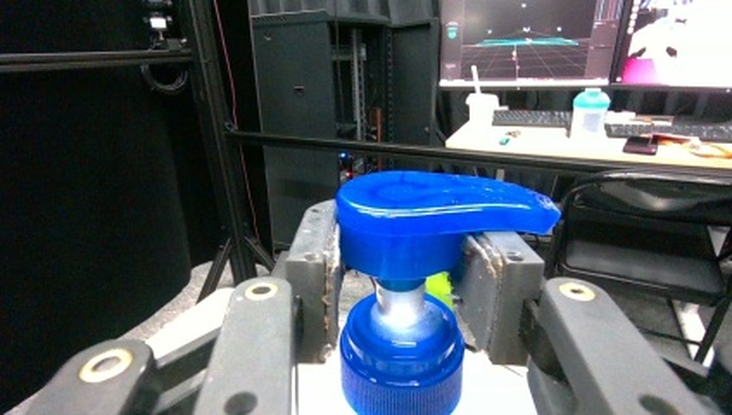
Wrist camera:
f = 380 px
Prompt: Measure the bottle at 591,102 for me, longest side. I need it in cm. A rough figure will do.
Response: 13 cm.

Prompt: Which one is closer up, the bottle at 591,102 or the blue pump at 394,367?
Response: The blue pump.

